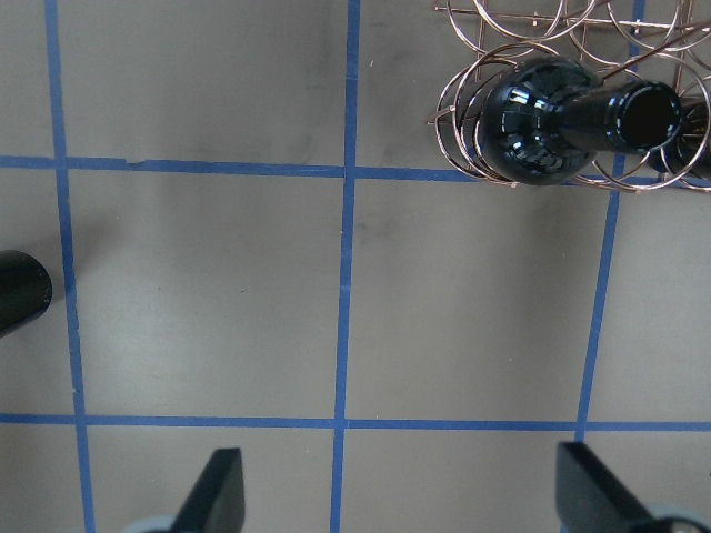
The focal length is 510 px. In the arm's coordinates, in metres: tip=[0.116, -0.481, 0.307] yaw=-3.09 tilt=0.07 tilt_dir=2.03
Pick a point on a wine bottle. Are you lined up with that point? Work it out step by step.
Wine bottle: pixel (549, 116)
Where the gripper would land: (361, 276)
Error right in the picture ≈ 0.090 m
Error up in the picture ≈ 0.116 m
Picture right, in the arm's axes = (cos(yaw), sin(yaw)) = (cos(-3.09), sin(-3.09)) = (-0.999, -0.052)
Picture up, in the arm's axes = (-sin(yaw), cos(yaw)) = (0.052, -0.999)
Move = error right × picture right + error up × picture up = 0.090 × (-0.999, -0.052) + 0.116 × (0.052, -0.999) = (-0.084, -0.121) m
Goal = tip + move = (0.116, -0.481) + (-0.084, -0.121) = (0.032, -0.602) m
Distance to move = √((-0.084)² + (-0.121)²) = 0.147 m
Lined up (within 0.02 m)? 0.147 ≥ 0.02, so no
